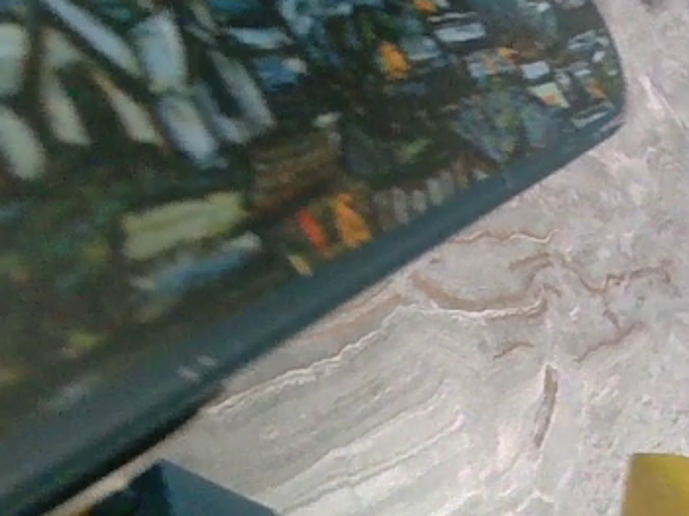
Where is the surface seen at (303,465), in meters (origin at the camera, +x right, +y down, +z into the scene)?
(-0.007, 0.036, 0.136)

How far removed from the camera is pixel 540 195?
22.7 cm

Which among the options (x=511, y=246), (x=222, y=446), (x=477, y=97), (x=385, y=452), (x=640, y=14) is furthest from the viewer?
(x=640, y=14)

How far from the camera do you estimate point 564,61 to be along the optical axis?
8.5cm

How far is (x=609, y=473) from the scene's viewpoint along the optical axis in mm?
199

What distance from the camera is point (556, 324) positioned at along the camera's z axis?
0.679 ft

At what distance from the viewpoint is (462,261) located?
0.19 m

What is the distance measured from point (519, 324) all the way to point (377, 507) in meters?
0.07

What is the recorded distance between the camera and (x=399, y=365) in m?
0.16

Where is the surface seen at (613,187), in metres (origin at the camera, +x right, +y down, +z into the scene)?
(0.094, -0.025, 0.265)

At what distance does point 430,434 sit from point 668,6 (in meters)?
0.33

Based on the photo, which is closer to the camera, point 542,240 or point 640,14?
point 542,240

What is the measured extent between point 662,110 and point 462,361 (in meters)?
0.21

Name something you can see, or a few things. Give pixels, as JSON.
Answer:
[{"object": "blue-and-yellow painted box", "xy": [134, 69]}]

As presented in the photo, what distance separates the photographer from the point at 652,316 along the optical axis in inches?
9.79

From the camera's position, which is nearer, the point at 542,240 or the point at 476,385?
the point at 476,385

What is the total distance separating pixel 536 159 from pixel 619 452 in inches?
6.07

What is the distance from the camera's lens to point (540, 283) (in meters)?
0.21
